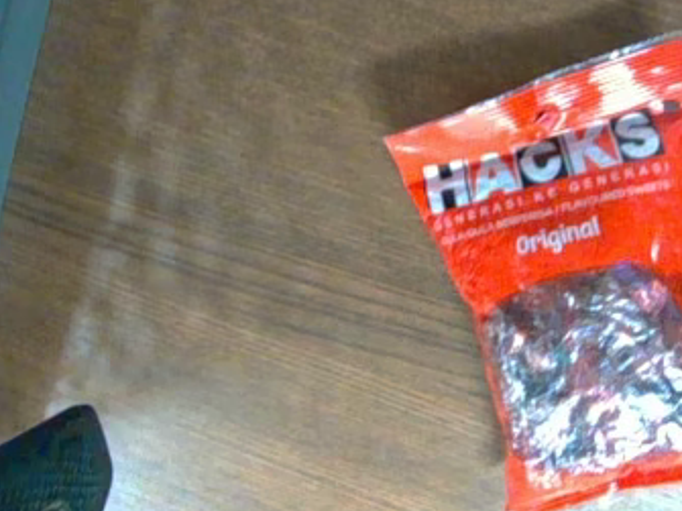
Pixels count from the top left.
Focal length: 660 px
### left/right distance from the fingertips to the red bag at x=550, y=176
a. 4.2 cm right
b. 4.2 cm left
a

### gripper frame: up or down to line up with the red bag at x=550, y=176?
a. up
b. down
b

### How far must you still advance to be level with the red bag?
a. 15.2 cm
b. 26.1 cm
a

